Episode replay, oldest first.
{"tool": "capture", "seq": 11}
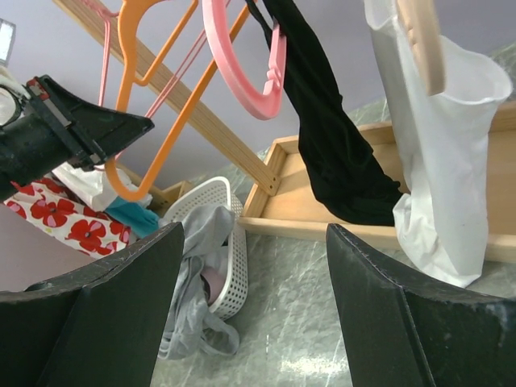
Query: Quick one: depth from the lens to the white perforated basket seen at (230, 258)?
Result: approx. 60 centimeters
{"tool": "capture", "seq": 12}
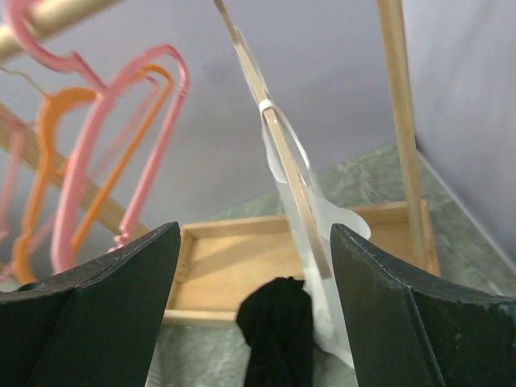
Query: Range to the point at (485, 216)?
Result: approx. 59 centimeters
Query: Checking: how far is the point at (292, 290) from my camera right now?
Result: approx. 55 centimeters
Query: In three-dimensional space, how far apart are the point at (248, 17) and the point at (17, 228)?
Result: approx. 80 centimeters
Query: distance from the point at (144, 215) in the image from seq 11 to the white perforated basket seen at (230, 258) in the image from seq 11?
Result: approx. 29 centimeters
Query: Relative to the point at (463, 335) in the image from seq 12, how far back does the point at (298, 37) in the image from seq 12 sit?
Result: approx. 56 centimeters
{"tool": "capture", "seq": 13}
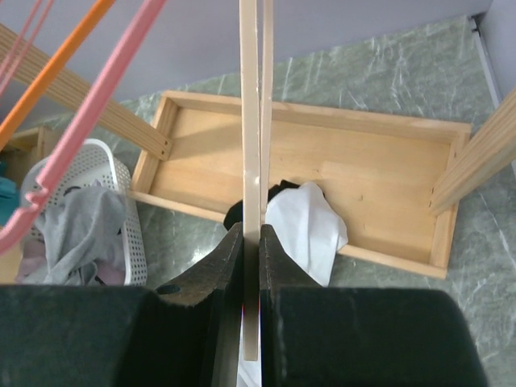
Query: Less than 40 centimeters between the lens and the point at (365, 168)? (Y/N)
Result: N
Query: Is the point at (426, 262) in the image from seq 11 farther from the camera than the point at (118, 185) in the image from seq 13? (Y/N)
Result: N
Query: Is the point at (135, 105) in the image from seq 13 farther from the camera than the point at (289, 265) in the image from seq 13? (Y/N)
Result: Y
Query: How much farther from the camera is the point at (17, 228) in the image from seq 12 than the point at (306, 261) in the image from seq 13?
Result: 35 centimeters
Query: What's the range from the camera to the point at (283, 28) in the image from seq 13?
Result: approx. 59 centimeters
